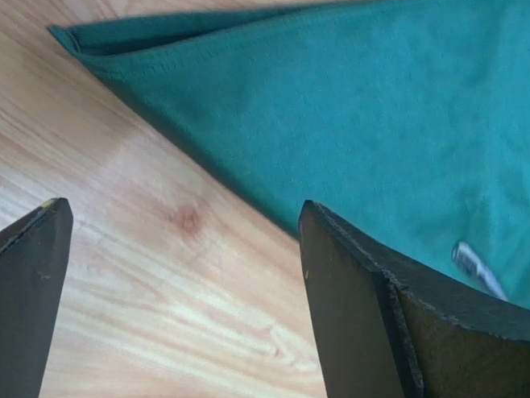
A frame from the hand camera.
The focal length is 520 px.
**From the wrist camera, does the napkin seen at 438,106 show up left or right of the gripper?**
right

**What's the distance from my viewpoint to the napkin seen at 438,106, in inches? Just the number.**
10.8

